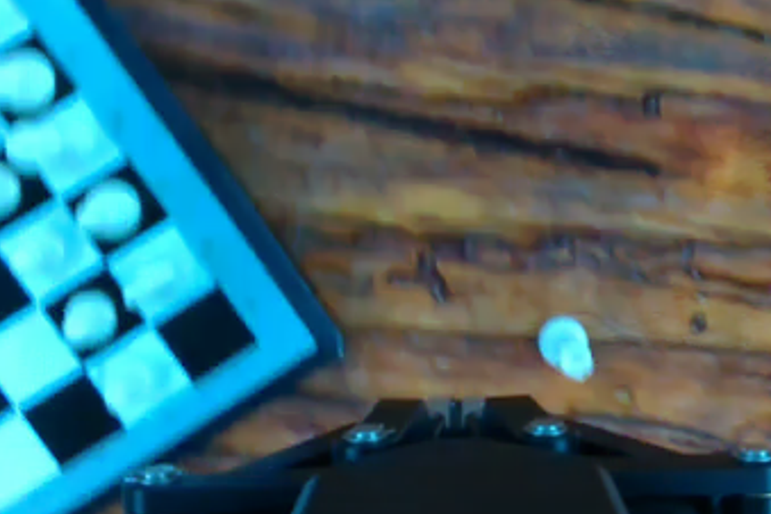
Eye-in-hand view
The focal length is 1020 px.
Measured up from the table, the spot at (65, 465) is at 15 mm.
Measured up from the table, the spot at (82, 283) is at 16 mm.
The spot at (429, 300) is 0 mm above the table.
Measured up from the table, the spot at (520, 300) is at 0 mm.
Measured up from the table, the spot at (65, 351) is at 16 mm.
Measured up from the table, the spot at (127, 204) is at 16 mm.
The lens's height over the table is 316 mm.
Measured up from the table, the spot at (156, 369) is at 15 mm.
